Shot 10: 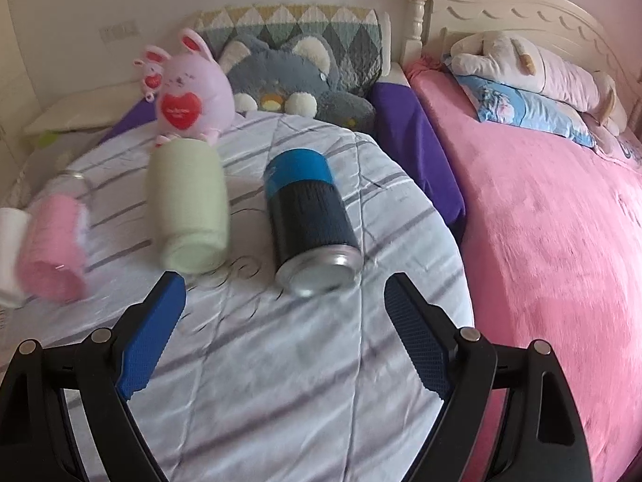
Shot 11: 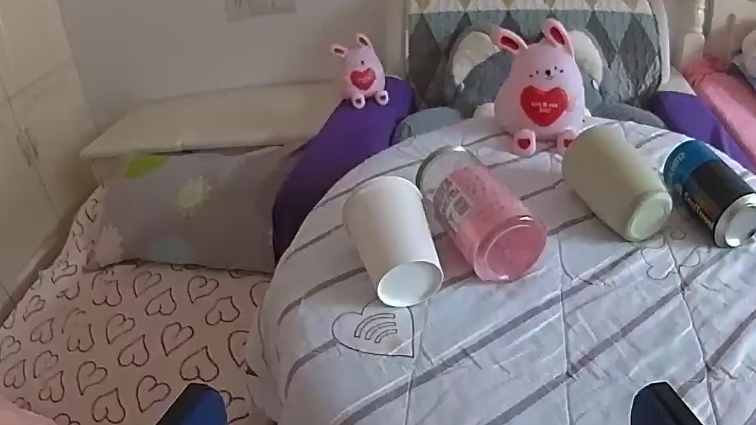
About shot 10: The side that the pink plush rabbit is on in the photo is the left.
